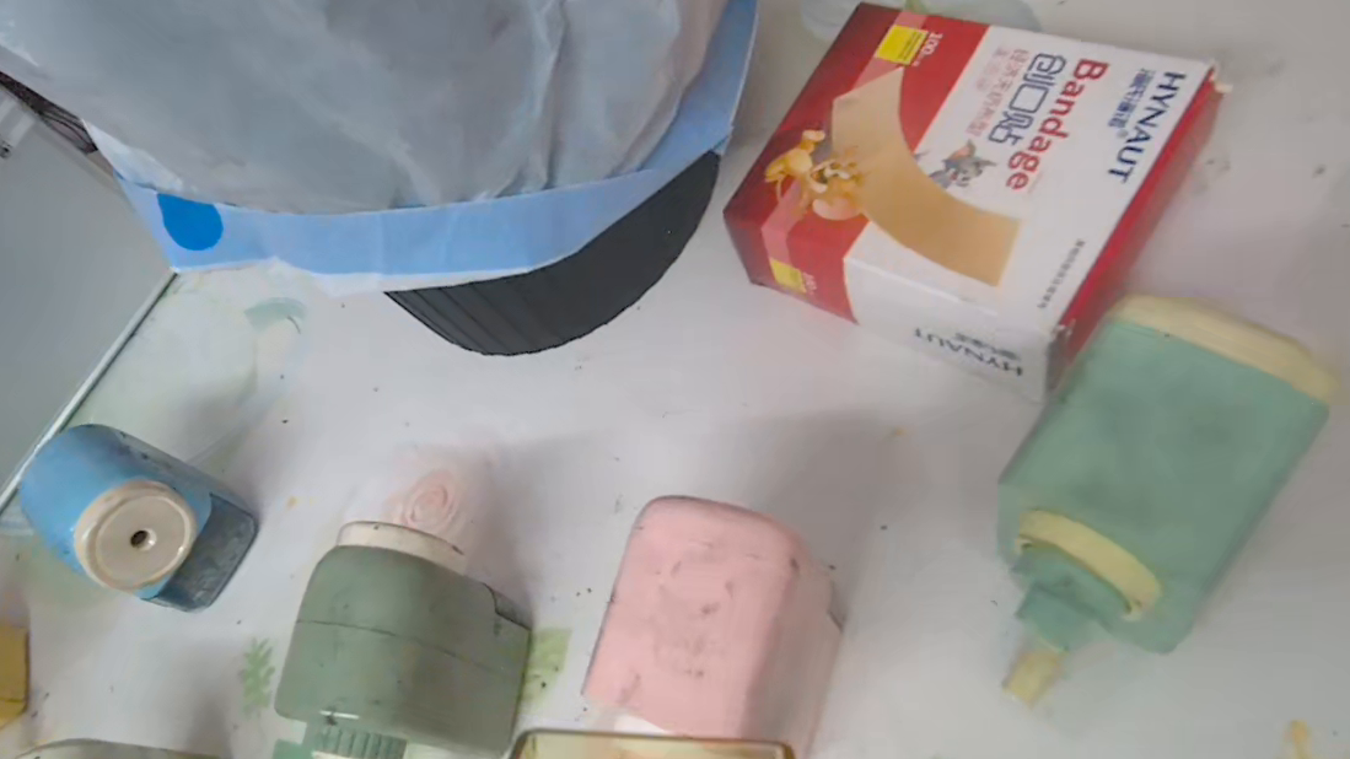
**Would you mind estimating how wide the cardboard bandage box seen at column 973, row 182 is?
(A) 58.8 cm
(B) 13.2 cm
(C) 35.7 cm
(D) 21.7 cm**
B

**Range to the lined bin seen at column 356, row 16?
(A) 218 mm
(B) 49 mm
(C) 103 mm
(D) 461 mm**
A

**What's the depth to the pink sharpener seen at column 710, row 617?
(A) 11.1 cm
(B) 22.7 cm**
B

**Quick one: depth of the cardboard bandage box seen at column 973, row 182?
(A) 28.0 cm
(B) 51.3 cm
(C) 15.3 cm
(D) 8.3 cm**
A

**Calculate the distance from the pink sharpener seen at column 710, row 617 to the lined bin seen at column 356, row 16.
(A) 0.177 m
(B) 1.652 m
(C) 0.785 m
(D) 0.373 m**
A

